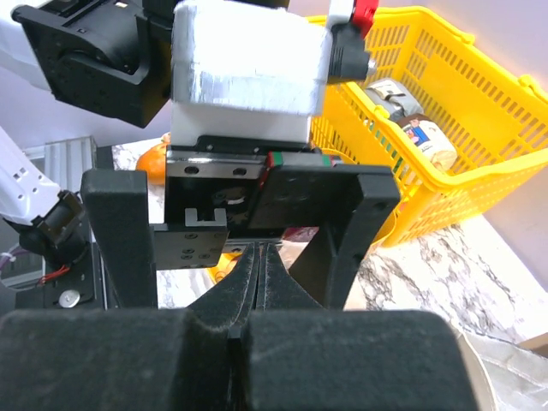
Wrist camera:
Does the camera see the spot at pixel (306, 253) at a greater distance than the spot at pixel (197, 181)? Return a boolean.
true

Depth of the spot at pixel (454, 305) from the viewer?
around 582 millimetres

Is the gap between the camera and the spot at pixel (175, 79) smaller than 200 millimetres? Return a boolean.
true

Estimate depth: the spot at pixel (89, 247).
around 575 millimetres

Compare the depth of the spot at pixel (143, 290) and the spot at pixel (425, 172). Which is farther?
the spot at pixel (425, 172)

